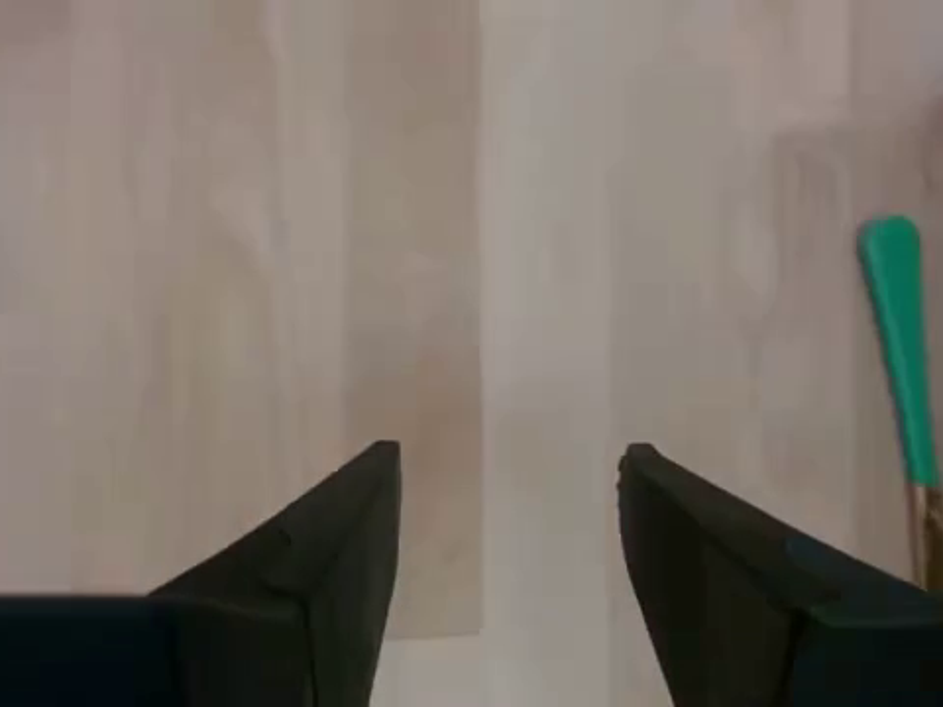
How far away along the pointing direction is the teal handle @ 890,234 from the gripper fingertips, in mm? 141
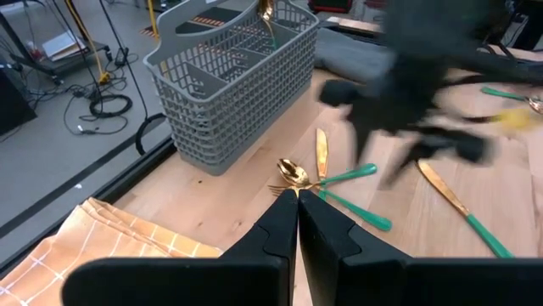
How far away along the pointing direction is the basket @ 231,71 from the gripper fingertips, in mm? 423
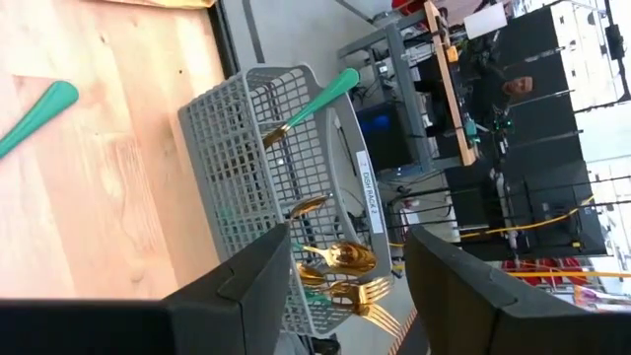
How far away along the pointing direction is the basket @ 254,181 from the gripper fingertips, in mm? 243
